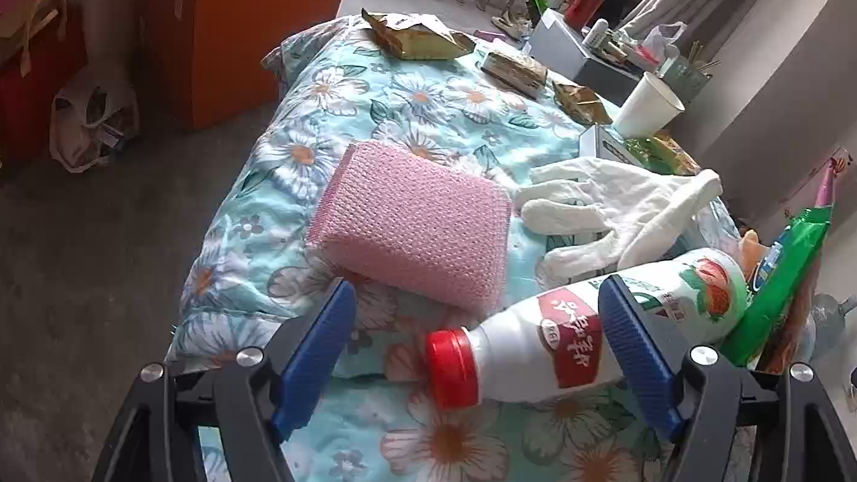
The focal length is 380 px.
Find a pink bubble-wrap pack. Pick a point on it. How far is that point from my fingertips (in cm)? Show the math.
Where the fingertips would meet: pixel (478, 283), depth ≈ 13.1 cm
Pink bubble-wrap pack: pixel (415, 224), depth ≈ 19.1 cm
Ahead = object depth − fingertip depth = 19.1 − 13.1 = 6.0 cm
Right of the fingertips ≈ -3.2 cm
Down from the fingertips ≈ -1.5 cm
Total distance = √(ahead² + right² + down²) = √(6.0² + (-3.2)² + (-1.5)²) = 7.0 cm
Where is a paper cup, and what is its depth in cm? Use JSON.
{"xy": [647, 105], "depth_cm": 44.1}
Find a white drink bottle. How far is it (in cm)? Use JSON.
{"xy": [537, 346], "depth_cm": 15.7}
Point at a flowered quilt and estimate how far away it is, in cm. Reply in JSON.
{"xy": [415, 468], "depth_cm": 13.9}
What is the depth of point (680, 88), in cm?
125.6
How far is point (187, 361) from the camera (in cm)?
12.7
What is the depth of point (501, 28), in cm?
203.8
